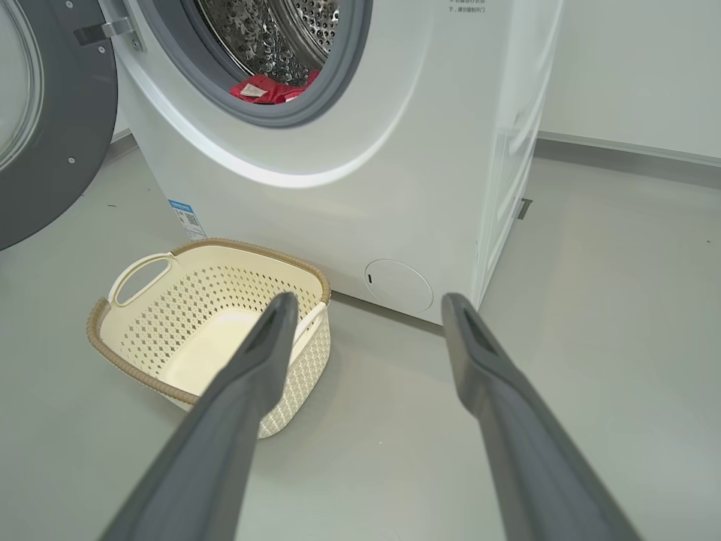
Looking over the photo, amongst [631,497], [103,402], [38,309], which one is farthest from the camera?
[38,309]

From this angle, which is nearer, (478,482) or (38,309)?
(478,482)

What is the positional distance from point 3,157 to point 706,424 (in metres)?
0.870

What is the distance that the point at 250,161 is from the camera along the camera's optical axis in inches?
20.80

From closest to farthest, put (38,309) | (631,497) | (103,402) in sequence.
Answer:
(631,497) < (103,402) < (38,309)

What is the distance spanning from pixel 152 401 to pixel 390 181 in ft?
1.439

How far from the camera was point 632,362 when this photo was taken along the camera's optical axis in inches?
18.96

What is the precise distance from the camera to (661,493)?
35.5 cm

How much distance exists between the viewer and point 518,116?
0.418 meters

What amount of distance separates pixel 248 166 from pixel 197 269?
17.6 centimetres

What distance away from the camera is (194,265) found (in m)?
0.559

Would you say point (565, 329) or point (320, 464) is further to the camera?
point (565, 329)

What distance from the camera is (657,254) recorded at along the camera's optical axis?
643mm

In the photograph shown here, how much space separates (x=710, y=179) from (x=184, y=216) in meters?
1.107

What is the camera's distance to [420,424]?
440 millimetres

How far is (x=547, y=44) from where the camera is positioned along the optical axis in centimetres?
49.1

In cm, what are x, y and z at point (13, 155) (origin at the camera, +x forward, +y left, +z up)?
(41.2, 40.0, 13.4)

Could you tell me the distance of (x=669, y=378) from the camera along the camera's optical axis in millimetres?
460

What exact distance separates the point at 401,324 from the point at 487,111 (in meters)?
0.330

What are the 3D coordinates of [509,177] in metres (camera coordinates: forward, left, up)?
(0.493, -0.194, 0.121)

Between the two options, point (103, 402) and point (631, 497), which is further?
point (103, 402)

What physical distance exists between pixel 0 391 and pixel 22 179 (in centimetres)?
34.5

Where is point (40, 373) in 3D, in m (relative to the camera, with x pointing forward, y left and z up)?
(0.549, 0.509, -0.163)
